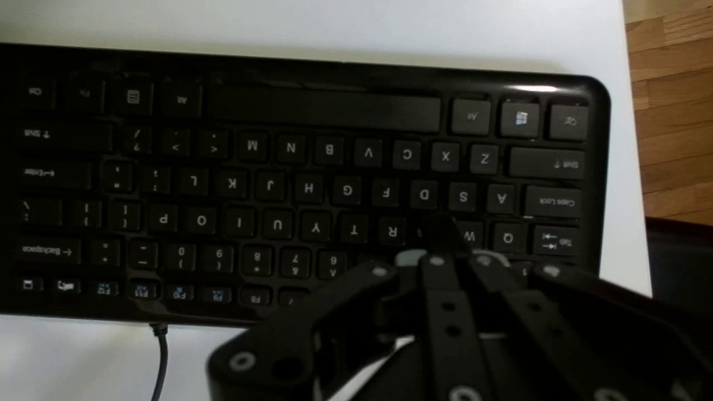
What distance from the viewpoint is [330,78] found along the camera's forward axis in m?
0.201

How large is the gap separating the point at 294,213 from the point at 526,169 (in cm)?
11.6

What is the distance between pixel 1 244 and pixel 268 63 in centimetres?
16.2

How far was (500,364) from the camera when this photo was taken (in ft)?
0.287

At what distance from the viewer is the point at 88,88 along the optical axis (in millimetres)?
200

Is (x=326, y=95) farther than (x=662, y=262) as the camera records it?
No

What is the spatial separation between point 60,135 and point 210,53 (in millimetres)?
83

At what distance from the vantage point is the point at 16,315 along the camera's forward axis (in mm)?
211

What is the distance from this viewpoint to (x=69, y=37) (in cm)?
21.2

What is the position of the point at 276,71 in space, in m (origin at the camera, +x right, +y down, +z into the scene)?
(-0.041, -0.065, 0.201)

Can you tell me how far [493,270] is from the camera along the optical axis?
12.2 cm

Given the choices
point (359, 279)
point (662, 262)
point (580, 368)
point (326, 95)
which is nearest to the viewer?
point (580, 368)

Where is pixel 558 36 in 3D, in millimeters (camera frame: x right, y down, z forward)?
(102, -85, 211)

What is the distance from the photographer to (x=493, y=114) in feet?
0.659

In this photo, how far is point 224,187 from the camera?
0.203 m

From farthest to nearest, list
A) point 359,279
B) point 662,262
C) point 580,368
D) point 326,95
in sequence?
point 662,262 > point 326,95 > point 359,279 > point 580,368

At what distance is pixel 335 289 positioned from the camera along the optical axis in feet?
0.366

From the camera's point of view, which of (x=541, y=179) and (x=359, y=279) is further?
(x=541, y=179)

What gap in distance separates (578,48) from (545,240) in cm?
10.1

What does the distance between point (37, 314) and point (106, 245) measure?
0.053 m

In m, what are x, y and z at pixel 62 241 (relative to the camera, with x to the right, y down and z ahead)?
(-0.149, 0.020, 0.205)

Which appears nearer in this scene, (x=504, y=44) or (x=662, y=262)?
(x=504, y=44)

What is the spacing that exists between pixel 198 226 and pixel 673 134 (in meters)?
1.091
